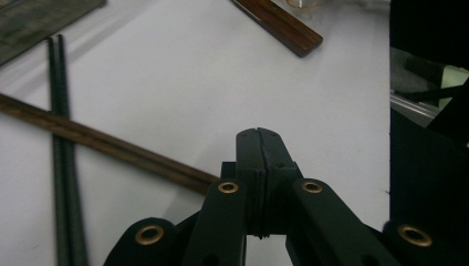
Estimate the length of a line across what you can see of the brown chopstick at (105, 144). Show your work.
Actual span ≈ 1.1 cm
Edges: (102, 152), (109, 136)
Span in pixels = √((109 − 102)² + (152 − 136)²) = 17 px
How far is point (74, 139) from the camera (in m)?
0.14
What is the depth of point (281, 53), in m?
0.22
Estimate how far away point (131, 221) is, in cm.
12.4
